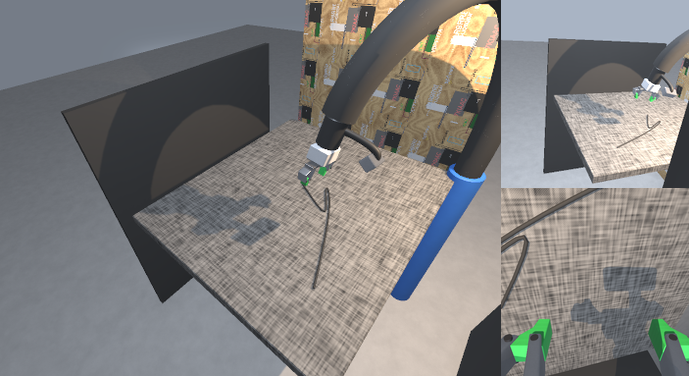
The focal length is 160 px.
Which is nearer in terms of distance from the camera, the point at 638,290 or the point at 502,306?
the point at 502,306

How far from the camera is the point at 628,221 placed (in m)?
0.221

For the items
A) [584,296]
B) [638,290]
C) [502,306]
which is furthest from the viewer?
[638,290]

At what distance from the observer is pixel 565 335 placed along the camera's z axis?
0.337 m

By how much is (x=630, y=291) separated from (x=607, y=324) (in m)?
0.097

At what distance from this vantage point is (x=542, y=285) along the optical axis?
0.244m

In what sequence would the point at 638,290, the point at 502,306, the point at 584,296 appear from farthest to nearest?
1. the point at 638,290
2. the point at 584,296
3. the point at 502,306

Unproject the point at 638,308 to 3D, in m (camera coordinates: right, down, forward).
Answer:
(0.094, 0.057, 0.351)

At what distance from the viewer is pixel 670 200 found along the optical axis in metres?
0.220

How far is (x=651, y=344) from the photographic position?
19.13 inches

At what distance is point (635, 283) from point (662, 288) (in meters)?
0.072

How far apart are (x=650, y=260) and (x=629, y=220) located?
0.290ft

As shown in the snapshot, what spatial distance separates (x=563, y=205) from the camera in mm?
180

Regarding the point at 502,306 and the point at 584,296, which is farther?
the point at 584,296

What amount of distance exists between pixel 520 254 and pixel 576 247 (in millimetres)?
74

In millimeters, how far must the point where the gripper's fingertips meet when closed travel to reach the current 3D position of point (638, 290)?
217

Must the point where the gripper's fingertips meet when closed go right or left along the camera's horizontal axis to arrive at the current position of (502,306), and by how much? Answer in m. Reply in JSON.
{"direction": "left", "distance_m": 0.145}

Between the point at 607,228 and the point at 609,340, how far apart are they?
289mm

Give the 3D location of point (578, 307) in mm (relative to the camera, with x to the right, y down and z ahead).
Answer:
(-31, 47, 296)

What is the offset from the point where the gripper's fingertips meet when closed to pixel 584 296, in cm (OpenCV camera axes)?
(-2.3, -0.5, 17.1)

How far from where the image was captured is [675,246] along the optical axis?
0.899 ft

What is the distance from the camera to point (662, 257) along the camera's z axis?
11.08 inches

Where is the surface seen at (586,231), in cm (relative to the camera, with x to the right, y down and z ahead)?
(-1.1, -6.7, 21.2)

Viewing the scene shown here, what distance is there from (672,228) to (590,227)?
0.427 ft

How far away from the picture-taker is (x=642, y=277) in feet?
0.973
